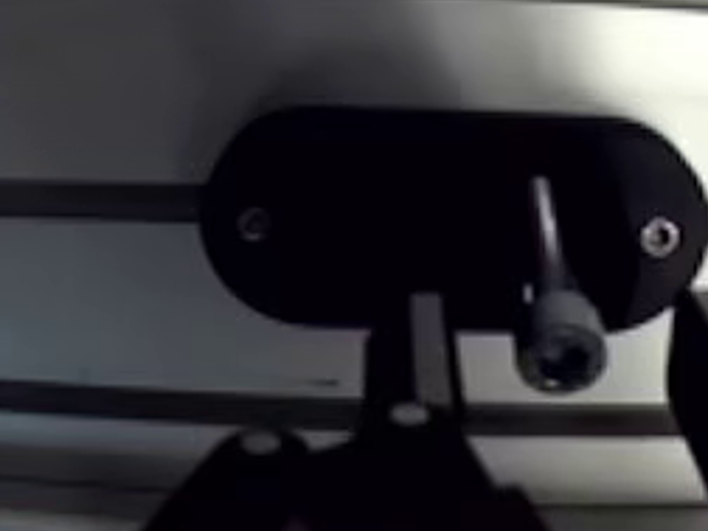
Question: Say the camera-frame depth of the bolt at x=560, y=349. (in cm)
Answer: 17.9 centimeters.

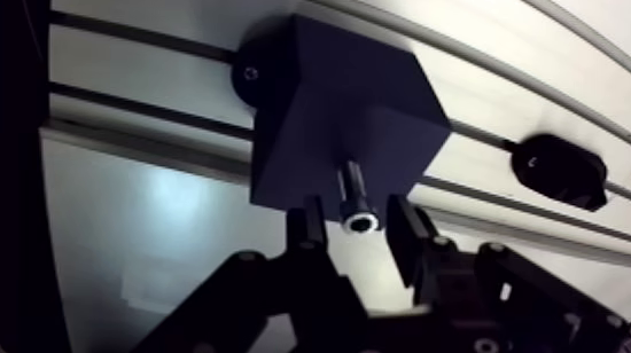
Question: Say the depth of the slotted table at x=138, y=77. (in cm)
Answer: 24.0 centimeters.

